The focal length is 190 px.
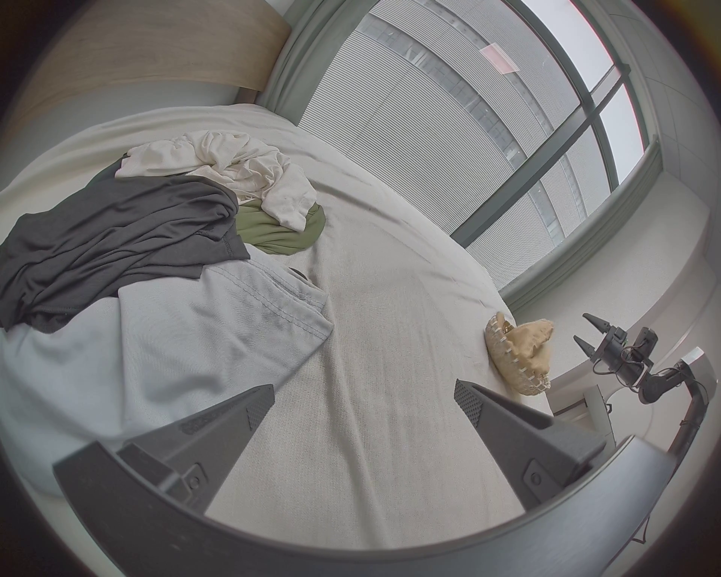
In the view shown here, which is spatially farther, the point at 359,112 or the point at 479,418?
the point at 359,112

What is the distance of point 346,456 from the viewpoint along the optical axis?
150 millimetres

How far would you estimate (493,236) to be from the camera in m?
1.253

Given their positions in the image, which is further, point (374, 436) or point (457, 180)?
point (457, 180)

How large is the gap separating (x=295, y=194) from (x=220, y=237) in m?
0.160

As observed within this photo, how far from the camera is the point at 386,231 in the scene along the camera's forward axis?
0.518m

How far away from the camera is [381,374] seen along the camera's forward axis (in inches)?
9.39

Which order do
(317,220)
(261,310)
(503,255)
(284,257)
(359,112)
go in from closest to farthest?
(261,310)
(284,257)
(317,220)
(359,112)
(503,255)

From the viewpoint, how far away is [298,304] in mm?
209

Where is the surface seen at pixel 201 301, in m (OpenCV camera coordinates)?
(-0.132, 0.010, 0.134)

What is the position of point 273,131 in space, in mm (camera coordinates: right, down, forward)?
(-320, -580, 553)

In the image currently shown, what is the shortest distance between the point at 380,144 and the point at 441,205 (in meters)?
0.578

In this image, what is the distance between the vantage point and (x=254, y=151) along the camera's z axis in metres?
0.244

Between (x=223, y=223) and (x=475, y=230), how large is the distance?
1477mm

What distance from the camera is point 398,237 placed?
0.549 m

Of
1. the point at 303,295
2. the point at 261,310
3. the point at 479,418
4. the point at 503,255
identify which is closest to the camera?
the point at 479,418

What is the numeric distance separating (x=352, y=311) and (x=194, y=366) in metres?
0.202

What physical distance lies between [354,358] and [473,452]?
269mm

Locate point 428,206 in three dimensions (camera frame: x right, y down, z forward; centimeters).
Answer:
(47.1, -56.5, 123.3)

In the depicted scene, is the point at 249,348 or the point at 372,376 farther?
the point at 372,376

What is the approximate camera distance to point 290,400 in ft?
0.523

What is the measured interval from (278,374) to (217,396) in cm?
5.7

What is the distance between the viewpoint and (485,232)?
124.1 centimetres
